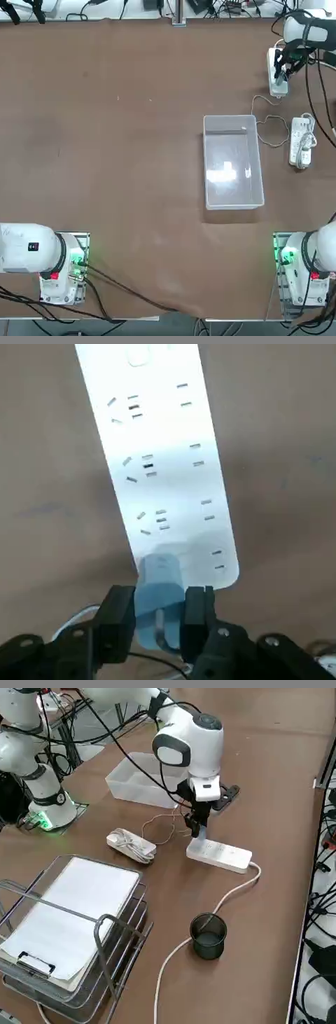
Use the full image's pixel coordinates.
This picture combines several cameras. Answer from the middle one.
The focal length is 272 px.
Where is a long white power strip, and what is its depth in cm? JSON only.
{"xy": [162, 456], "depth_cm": 19.7}
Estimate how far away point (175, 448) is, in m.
0.196
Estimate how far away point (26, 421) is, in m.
0.210
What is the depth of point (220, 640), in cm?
9.7
